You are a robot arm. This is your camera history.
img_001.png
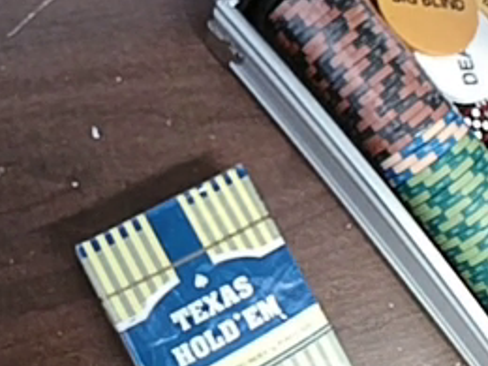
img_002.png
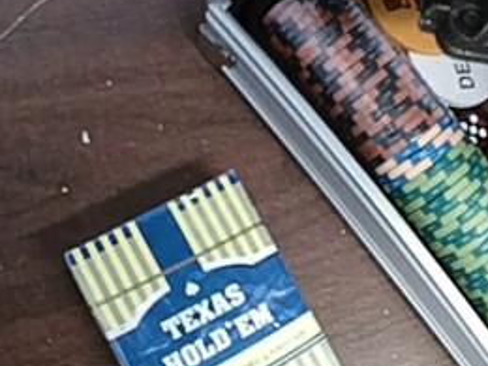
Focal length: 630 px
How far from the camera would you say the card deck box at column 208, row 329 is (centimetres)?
20.5

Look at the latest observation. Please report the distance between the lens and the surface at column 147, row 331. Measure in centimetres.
20.0

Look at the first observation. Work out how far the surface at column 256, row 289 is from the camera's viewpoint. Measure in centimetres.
21.4

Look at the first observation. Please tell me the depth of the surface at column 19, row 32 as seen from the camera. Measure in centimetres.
23.6

